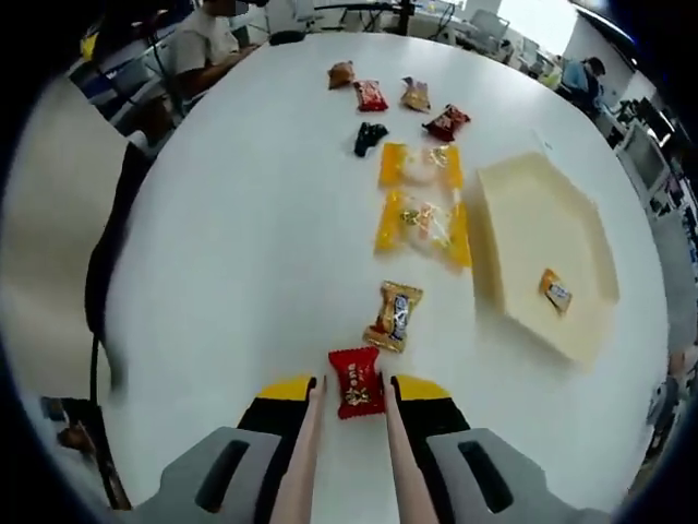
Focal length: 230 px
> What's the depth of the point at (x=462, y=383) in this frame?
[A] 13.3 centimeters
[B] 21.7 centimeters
[A]
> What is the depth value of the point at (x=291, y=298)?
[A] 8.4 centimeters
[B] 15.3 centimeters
[B]
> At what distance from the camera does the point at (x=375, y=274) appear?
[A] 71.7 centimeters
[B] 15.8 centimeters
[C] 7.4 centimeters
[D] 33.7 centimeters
[B]
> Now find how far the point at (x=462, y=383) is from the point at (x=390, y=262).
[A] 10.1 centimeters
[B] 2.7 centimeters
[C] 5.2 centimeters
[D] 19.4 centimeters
[A]
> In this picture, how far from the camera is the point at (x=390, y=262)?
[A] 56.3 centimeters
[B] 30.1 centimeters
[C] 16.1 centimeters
[C]
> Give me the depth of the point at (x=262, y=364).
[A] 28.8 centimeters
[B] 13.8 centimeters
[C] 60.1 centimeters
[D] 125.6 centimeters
[B]
